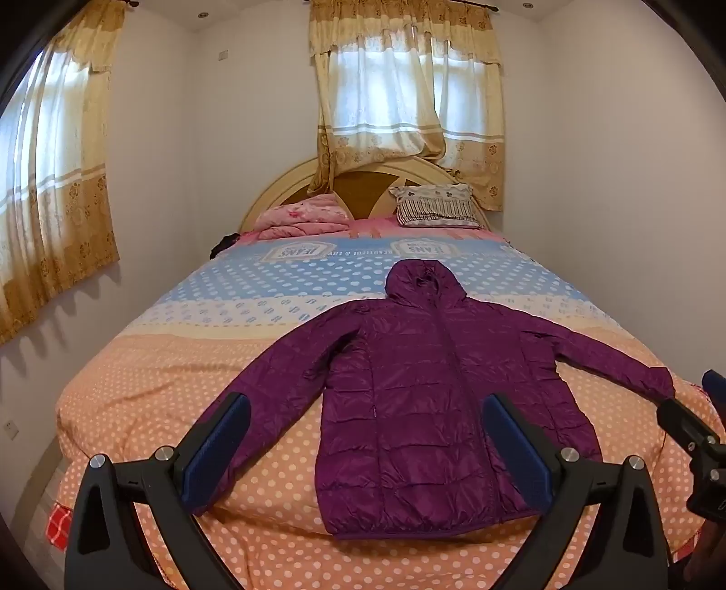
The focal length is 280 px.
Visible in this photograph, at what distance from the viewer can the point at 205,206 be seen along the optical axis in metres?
1.92

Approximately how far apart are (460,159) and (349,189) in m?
0.86

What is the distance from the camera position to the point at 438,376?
1.356 feet

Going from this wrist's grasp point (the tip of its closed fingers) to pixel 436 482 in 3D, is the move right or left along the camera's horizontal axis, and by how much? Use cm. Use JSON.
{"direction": "right", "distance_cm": 8.0}

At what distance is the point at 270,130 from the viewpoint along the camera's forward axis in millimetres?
1668

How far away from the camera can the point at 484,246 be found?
127.8cm

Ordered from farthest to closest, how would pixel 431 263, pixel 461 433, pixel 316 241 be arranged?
pixel 316 241 → pixel 431 263 → pixel 461 433

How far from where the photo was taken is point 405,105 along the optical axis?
152.7 centimetres

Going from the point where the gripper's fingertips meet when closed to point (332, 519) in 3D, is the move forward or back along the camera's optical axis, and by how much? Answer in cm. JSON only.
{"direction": "forward", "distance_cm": 10.1}

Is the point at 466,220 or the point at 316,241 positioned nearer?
the point at 316,241

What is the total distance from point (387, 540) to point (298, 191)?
80.47 inches

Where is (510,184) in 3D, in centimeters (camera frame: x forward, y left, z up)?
(178.8, -111.8, 97.5)

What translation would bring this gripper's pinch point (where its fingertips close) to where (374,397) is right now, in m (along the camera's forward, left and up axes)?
(0.260, -0.013, -0.090)

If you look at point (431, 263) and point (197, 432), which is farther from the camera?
point (431, 263)

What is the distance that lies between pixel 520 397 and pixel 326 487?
30.4 centimetres

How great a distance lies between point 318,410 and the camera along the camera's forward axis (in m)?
0.38

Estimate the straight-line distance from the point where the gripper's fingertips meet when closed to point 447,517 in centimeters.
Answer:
21.7

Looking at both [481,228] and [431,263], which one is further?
[481,228]

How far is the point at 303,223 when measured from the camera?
152.3 centimetres

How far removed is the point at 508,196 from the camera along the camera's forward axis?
6.008 ft

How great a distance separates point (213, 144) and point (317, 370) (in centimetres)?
221.9

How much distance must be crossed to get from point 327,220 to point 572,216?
1.77 meters

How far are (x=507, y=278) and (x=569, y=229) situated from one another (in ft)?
4.51

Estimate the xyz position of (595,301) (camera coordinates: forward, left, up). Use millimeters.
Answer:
(1430, -1577, 69)

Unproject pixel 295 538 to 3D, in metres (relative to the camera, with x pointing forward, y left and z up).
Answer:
(0.234, 0.081, -0.262)

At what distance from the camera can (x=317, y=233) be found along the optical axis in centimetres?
152.3

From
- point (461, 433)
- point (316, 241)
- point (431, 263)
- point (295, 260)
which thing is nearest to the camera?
point (461, 433)
